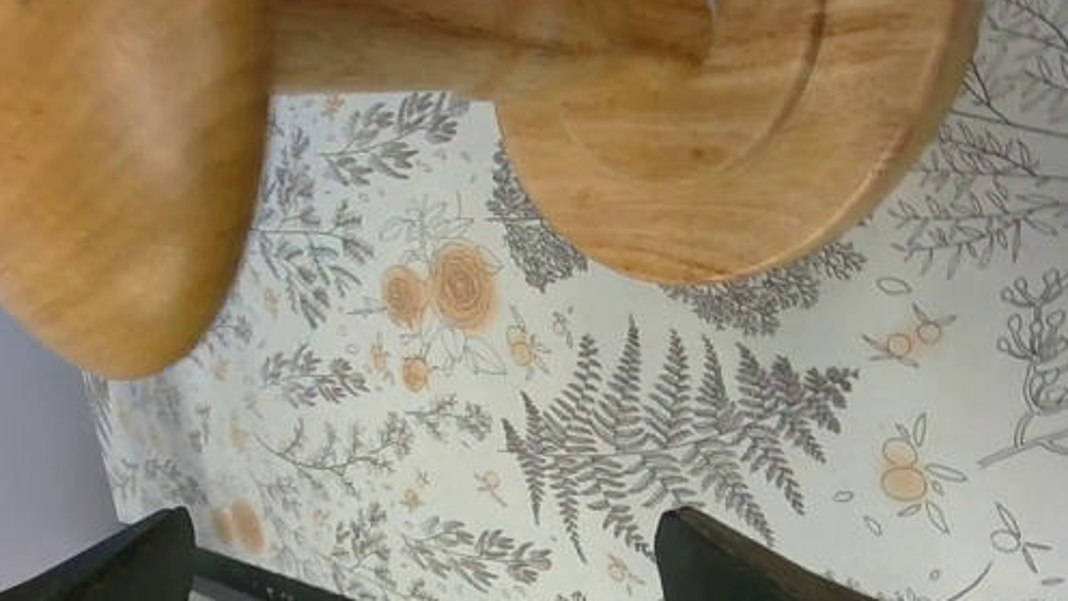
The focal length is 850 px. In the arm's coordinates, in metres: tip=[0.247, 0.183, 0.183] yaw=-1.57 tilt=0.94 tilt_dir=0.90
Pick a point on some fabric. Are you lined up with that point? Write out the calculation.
Fabric: pixel (433, 416)
Where the gripper would land if it went straight down: (846, 338)
Error right in the picture ≈ -0.188 m
Error up in the picture ≈ -0.076 m
Picture right, in the arm's axes = (cos(yaw), sin(yaw)) = (cos(-1.57), sin(-1.57)) = (0.001, -1.000)
Picture up, in the arm's axes = (-sin(yaw), cos(yaw)) = (1.000, 0.001)
Move = error right * picture right + error up * picture up = -0.188 * (0.001, -1.000) + (-0.076) * (1.000, 0.001) = (-0.076, 0.188) m
New position = tip + move = (0.247, 0.183) + (-0.076, 0.188) = (0.171, 0.371) m
Length of the move = sqrt((-0.076)^2 + 0.188^2) = 0.203 m
Lined up (within 0.02 m)? 0.203 >= 0.02, so no
